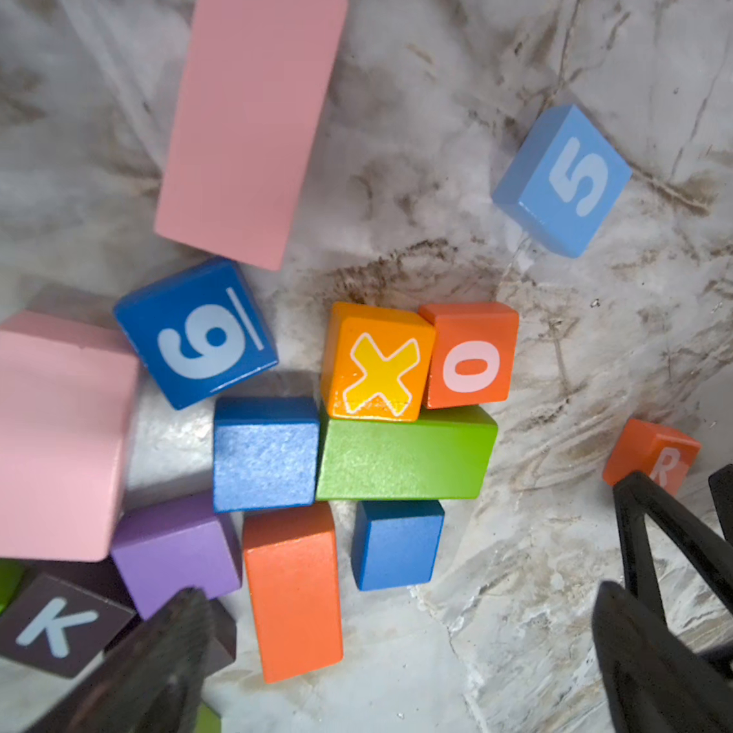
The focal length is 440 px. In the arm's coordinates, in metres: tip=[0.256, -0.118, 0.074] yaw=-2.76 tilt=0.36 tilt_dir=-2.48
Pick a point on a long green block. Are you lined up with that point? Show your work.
Long green block: pixel (427, 459)
Going straight down, the gripper lands at: (349, 477)
Error right in the image ≈ 0.026 m
Error up in the image ≈ 0.000 m
Image right, in the arm's axes = (cos(yaw), sin(yaw)) = (cos(-2.76), sin(-2.76)) = (-0.928, -0.372)
Image up, in the arm's axes = (-sin(yaw), cos(yaw)) = (0.372, -0.928)
Move = error right × image right + error up × image up = 0.026 × (-0.928, -0.372) + 0.000 × (0.372, -0.928) = (-0.024, -0.010) m
Target = tip + move = (0.256, -0.118) + (-0.024, -0.010) = (0.232, -0.128) m
Length of the move = √((-0.024)² + (-0.010)²) = 0.026 m
Lined up (within 0.02 m)? 0.026 ≥ 0.02, so no
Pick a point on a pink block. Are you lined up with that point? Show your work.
Pink block: pixel (267, 17)
Going straight down, the gripper lands at: (349, 477)
Error right in the image ≈ -0.012 m
Error up in the image ≈ 0.112 m
Image right, in the arm's axes = (cos(yaw), sin(yaw)) = (cos(-2.76), sin(-2.76)) = (-0.928, -0.372)
Image up, in the arm's axes = (-sin(yaw), cos(yaw)) = (0.372, -0.928)
Move = error right × image right + error up × image up = -0.012 × (-0.928, -0.372) + 0.112 × (0.372, -0.928) = (0.053, -0.099) m
Target = tip + move = (0.256, -0.118) + (0.053, -0.099) = (0.309, -0.217) m
Length of the move = √(0.053² + (-0.099)²) = 0.112 m
Lined up (within 0.02 m)? 0.112 ≥ 0.02, so no
